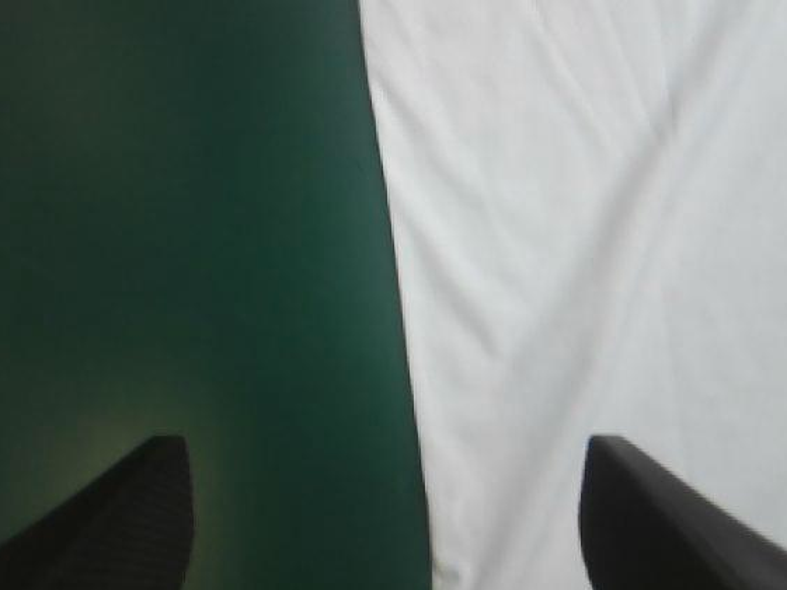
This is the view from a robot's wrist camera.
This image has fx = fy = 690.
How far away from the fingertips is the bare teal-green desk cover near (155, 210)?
Around 236 mm to the bare teal-green desk cover near (155, 210).

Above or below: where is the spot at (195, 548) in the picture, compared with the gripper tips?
In the picture, the spot at (195, 548) is below the gripper tips.

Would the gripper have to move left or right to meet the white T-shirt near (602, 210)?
Easy: right.

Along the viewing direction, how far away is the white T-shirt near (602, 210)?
Close to 308 mm.

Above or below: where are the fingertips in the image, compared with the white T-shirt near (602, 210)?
In the image, the fingertips are below the white T-shirt near (602, 210).

